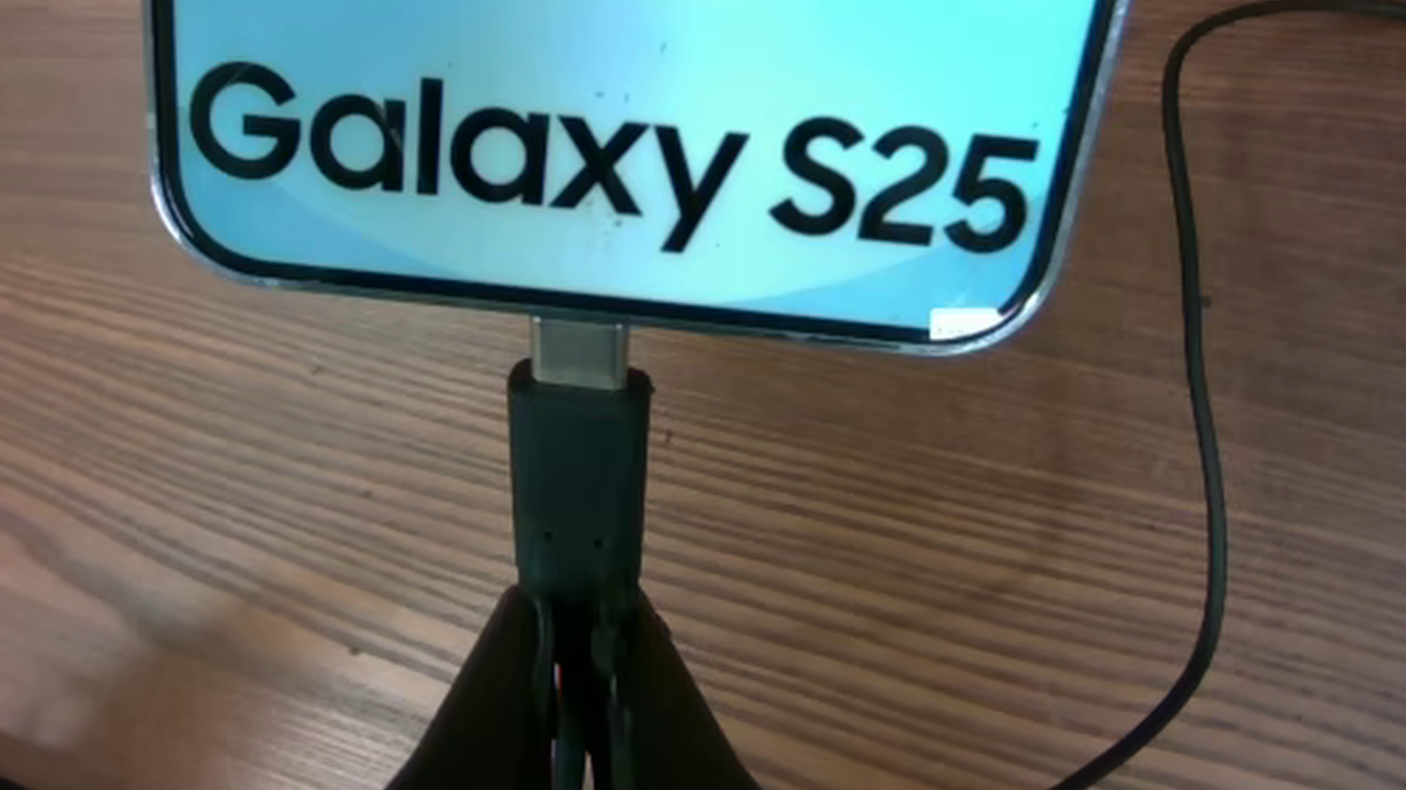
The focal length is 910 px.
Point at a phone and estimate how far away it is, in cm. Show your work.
Location: (631, 57)
Endpoints: (152, 72), (1107, 72)
Span in the image = 1107 - 152 = 955 px
Real span ≈ 6.6 cm
Distance from the camera = focal length · real span / span in the image = 910 · 6.6 / 955 = 6.3 cm
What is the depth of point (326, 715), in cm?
35.5
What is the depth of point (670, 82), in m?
0.062
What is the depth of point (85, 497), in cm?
40.1
